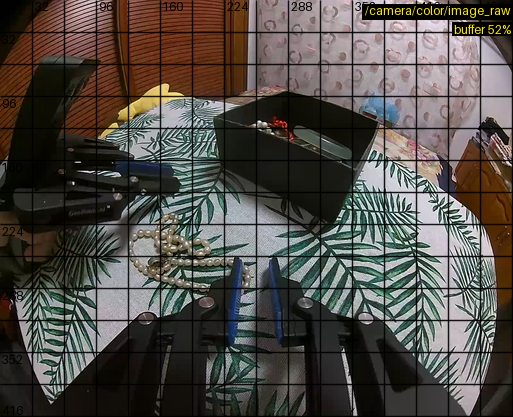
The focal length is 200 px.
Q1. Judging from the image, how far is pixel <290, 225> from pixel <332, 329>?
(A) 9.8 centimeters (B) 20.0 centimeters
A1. (A) 9.8 centimeters

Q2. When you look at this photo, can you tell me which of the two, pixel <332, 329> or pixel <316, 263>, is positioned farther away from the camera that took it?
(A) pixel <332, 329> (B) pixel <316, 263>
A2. (B) pixel <316, 263>

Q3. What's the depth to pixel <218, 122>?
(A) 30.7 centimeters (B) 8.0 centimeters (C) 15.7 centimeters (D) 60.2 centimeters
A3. (C) 15.7 centimeters

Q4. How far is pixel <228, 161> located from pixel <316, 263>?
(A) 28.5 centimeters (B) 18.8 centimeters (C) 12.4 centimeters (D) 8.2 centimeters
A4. (C) 12.4 centimeters

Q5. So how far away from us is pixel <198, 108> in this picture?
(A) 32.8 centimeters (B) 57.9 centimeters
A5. (A) 32.8 centimeters

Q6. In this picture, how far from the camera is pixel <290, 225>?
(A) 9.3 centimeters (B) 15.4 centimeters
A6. (B) 15.4 centimeters

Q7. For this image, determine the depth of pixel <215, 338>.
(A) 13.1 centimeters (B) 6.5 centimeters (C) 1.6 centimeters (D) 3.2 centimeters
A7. (B) 6.5 centimeters

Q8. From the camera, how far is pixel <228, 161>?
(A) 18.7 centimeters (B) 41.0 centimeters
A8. (A) 18.7 centimeters

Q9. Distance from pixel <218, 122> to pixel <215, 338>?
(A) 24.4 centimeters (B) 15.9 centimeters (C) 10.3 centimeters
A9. (B) 15.9 centimeters

